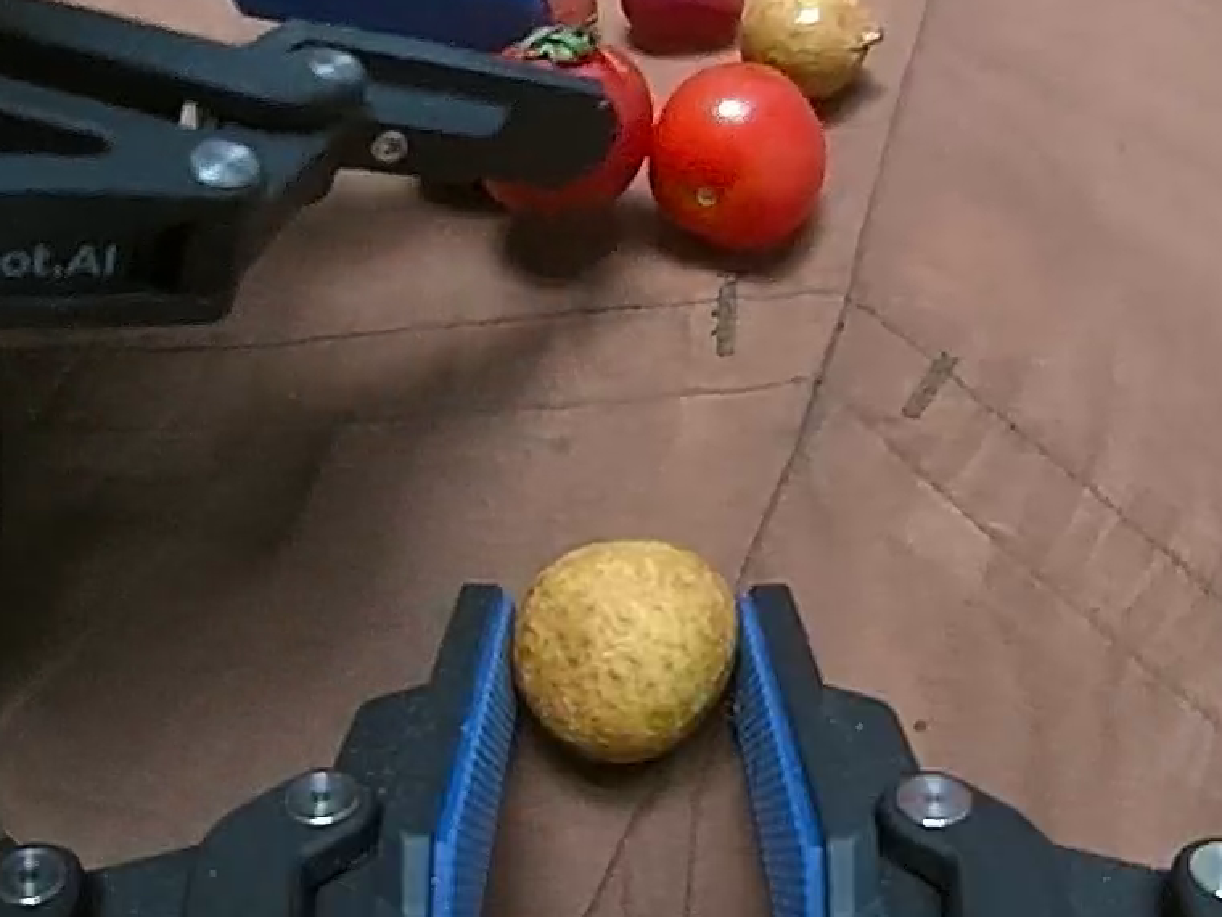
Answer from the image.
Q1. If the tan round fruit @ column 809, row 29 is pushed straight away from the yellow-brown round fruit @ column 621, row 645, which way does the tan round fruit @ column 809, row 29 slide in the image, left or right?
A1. right

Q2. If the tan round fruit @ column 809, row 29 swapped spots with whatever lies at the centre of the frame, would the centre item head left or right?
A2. right

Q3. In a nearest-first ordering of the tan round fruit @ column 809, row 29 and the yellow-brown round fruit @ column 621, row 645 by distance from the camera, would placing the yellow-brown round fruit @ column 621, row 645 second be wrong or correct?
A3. wrong

